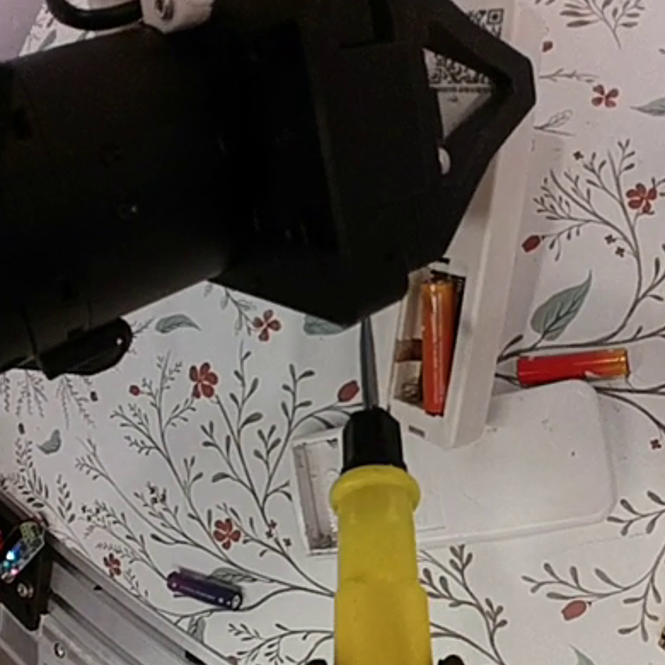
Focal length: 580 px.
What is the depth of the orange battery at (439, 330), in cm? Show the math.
True size ≈ 4.4 cm
Endpoints: (439, 278), (439, 415)
Size in the image = 415 − 278 = 137 px
Depth = focal length × true size ÷ size in the image = 580 × 4.4 ÷ 137 = 18.6 cm
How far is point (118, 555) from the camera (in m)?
0.305
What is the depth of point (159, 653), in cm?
29.0
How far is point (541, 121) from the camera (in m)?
0.227
